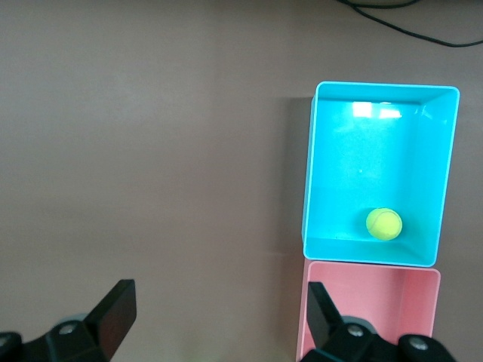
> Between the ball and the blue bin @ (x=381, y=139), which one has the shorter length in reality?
the ball
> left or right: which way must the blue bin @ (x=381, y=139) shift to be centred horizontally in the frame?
left
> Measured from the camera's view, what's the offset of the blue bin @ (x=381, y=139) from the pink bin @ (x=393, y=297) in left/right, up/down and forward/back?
left 4.5 cm, up 34.4 cm, back 3.6 cm
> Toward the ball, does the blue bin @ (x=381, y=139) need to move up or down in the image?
down
